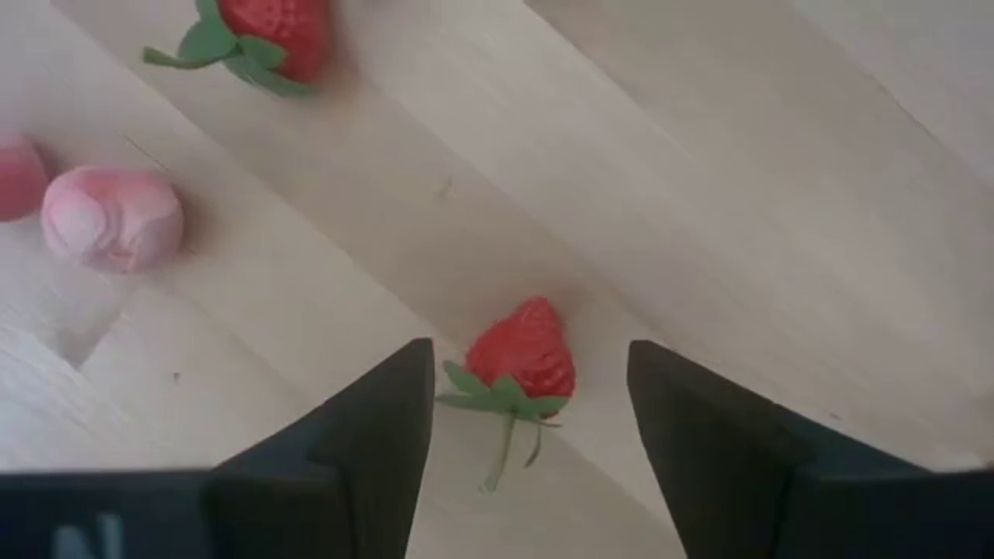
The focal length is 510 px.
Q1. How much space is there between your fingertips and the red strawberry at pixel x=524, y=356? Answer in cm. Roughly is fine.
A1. Estimated at 3 centimeters.

